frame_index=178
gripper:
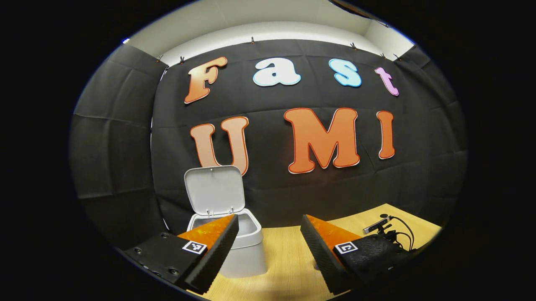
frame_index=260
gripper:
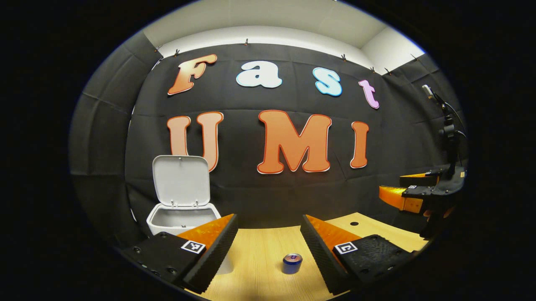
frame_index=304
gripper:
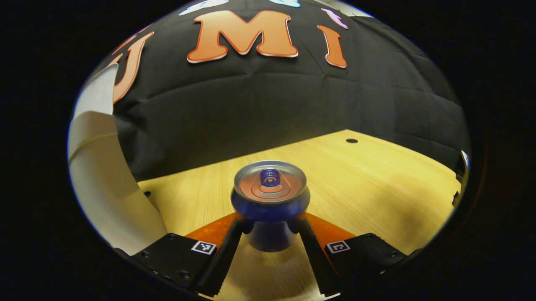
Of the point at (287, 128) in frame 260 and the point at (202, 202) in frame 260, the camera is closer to the point at (202, 202) in frame 260.
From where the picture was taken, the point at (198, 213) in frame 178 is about 409mm away.
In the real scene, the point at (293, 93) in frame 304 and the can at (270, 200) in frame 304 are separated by 472mm, point to point.
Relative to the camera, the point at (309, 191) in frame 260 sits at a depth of 669mm.
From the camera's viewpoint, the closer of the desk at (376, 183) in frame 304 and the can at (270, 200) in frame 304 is the can.
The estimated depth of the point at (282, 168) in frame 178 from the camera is 610mm.
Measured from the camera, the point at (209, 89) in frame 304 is 340mm away.
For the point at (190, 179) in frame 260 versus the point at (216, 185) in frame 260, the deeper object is the point at (216, 185) in frame 260.
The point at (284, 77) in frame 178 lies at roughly 599mm from the camera.
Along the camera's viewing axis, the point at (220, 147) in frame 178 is 638mm out.
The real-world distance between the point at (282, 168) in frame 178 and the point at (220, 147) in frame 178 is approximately 325mm.
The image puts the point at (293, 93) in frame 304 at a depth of 449mm.
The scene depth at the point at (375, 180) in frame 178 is 607mm.
